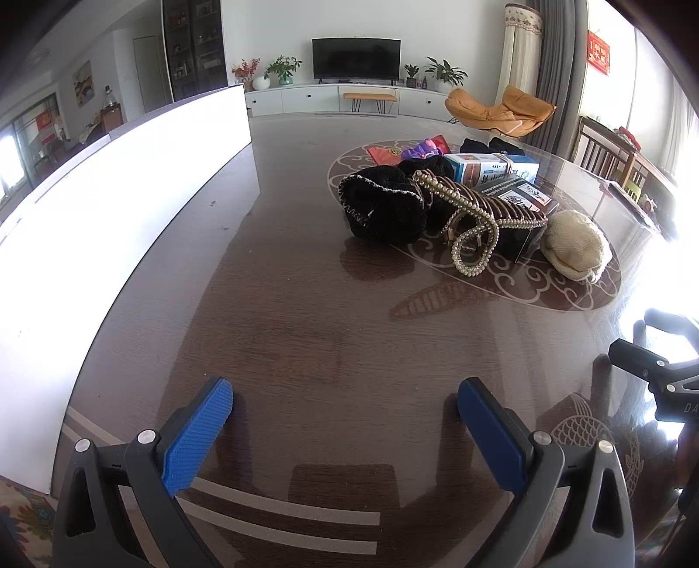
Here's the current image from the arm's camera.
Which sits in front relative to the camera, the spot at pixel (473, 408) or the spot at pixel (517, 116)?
spot at pixel (473, 408)
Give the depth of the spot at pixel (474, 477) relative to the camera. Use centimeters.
8.6
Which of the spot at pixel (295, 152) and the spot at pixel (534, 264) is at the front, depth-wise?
spot at pixel (534, 264)
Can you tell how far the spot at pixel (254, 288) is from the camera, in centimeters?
15.1
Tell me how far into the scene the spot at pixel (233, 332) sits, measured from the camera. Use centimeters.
13.2
